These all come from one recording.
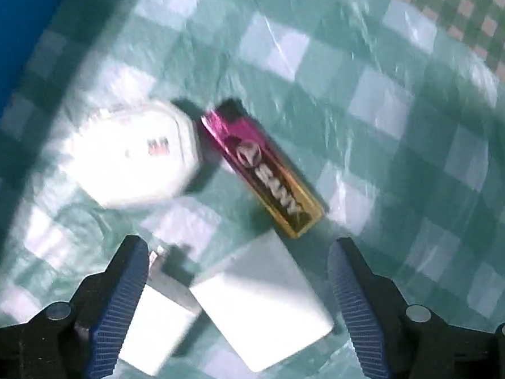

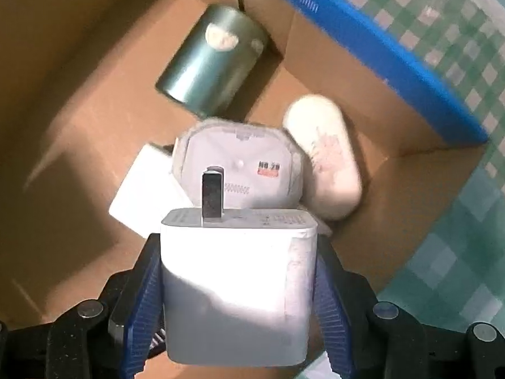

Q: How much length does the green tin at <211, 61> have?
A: 6.0 centimeters
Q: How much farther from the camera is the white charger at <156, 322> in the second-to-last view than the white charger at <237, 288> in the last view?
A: 5.9 centimeters
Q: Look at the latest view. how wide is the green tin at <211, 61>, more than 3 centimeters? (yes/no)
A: yes
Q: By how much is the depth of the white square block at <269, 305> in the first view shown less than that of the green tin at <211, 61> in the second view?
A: 2.5 centimeters
